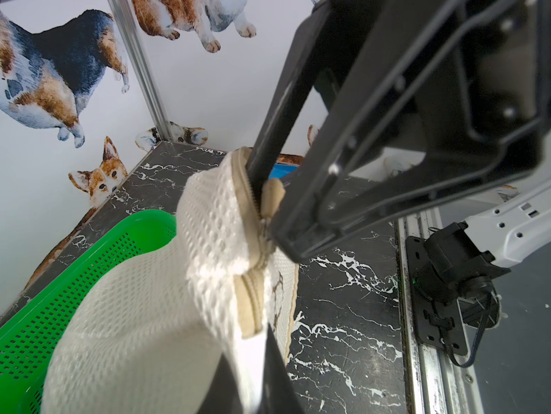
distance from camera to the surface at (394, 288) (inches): 18.6
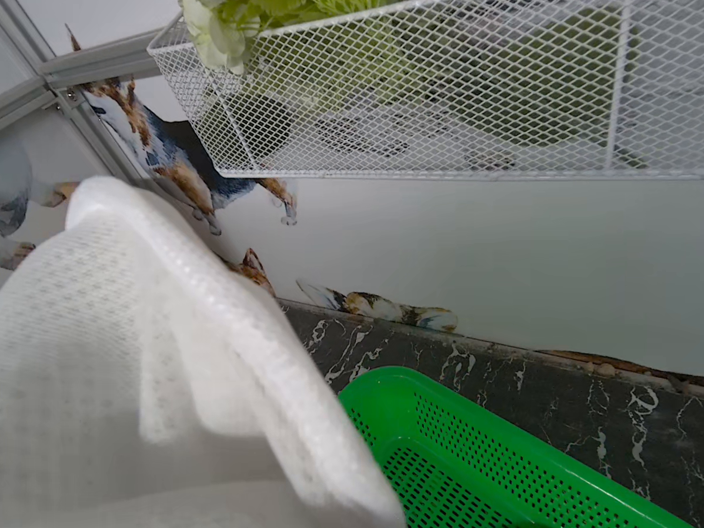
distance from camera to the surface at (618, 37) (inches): 7.2
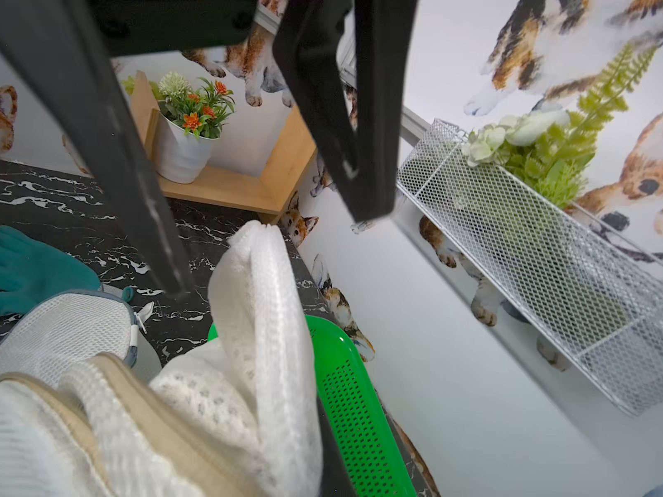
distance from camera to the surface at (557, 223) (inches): 13.7
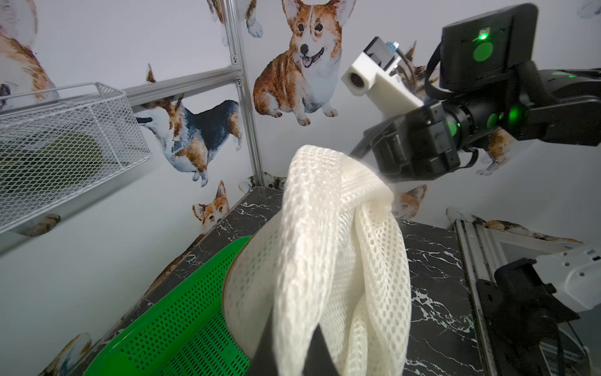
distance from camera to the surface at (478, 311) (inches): 17.5
